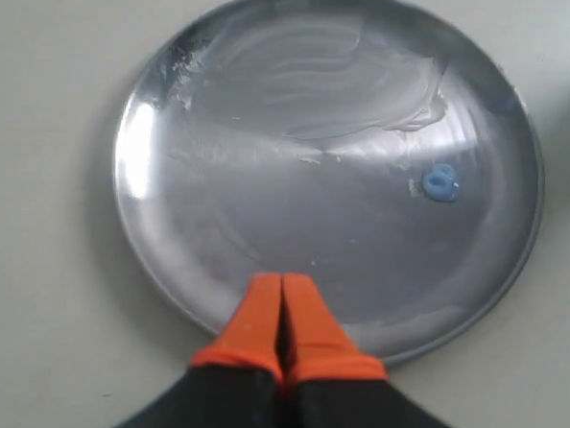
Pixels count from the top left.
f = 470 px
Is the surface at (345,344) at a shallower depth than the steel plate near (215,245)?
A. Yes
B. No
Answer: A.
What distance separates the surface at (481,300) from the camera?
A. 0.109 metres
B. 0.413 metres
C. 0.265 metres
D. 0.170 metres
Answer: C.
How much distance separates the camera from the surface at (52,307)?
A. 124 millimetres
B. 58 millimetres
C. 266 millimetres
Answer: C.
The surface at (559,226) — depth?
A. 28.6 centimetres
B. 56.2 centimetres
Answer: A.
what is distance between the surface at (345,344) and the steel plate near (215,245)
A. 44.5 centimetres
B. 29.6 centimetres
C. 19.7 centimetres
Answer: C.
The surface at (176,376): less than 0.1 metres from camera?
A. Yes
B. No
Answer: B.
